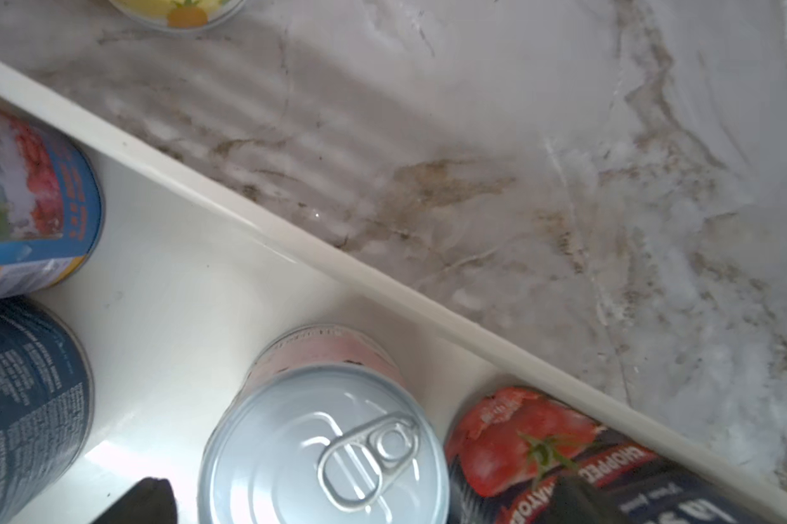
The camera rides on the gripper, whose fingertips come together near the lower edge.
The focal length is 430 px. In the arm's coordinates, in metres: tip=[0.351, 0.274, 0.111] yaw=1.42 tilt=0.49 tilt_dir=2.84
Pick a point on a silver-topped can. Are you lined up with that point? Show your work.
Silver-topped can: at (325, 493)
Going straight down, the gripper lands at: (359, 437)
Offset right in the picture ~ -0.010 m
Offset up in the picture ~ -0.016 m
Picture right, in the arm's axes = (cos(yaw), sin(yaw)) = (cos(1.42), sin(1.42)) = (0.150, 0.989)
Picture up, in the arm's axes = (-sin(yaw), cos(yaw)) = (-0.989, 0.150)
Move = offset right * picture right + offset up * picture up = -0.010 * (0.150, 0.989) + (-0.016) * (-0.989, 0.150) = (0.014, -0.012) m
Goal = tip + move = (0.351, 0.274) + (0.014, -0.012) = (0.365, 0.262) m
Distance to move = sqrt(0.014**2 + (-0.012)**2) = 0.018 m
Lined up (within 0.02 m)? 0.018 < 0.02, so yes
